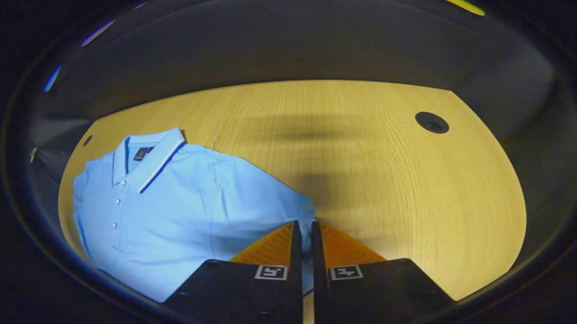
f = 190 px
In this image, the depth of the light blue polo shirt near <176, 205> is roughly 19.3 cm.
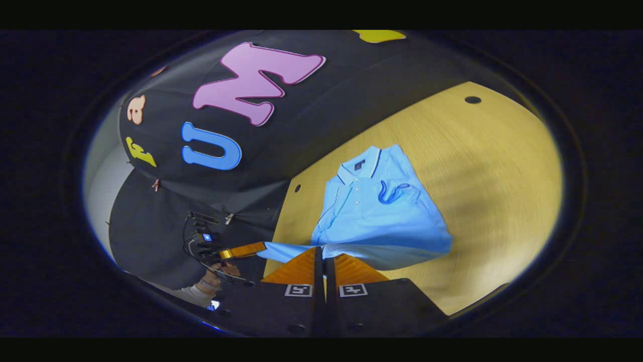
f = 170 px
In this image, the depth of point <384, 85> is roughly 39.8 cm.
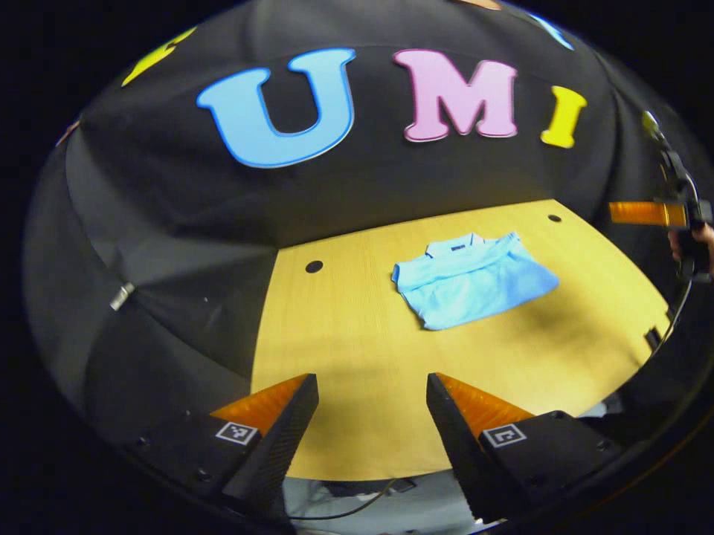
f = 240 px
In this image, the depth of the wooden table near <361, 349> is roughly 42.0 cm.
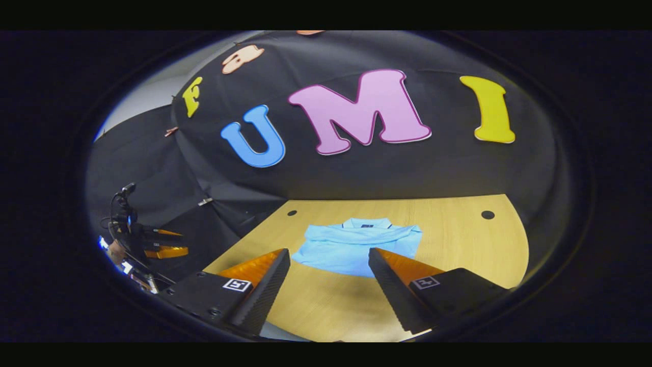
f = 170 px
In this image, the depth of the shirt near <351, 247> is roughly 50.4 cm.
